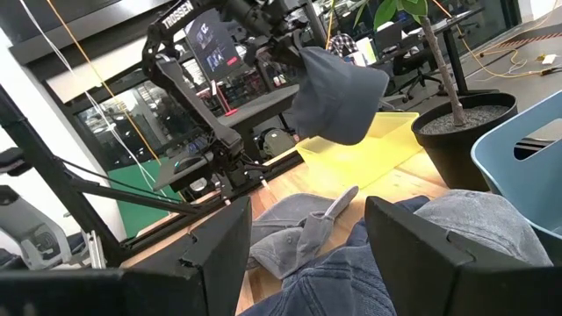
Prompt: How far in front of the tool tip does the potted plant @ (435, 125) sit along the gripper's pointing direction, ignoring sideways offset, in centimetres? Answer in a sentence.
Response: For the fingertips to be even with the potted plant @ (435, 125), the arm must advance 29.9cm.

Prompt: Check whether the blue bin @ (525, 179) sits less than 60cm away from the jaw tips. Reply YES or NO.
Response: YES.

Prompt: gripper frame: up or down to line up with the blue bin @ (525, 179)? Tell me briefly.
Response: It's down.

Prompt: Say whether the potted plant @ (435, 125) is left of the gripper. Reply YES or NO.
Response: NO.

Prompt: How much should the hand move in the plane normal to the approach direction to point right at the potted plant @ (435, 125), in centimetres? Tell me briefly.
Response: Shift 20.1cm right and 4.2cm down.

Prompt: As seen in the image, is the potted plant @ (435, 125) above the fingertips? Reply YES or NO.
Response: YES.

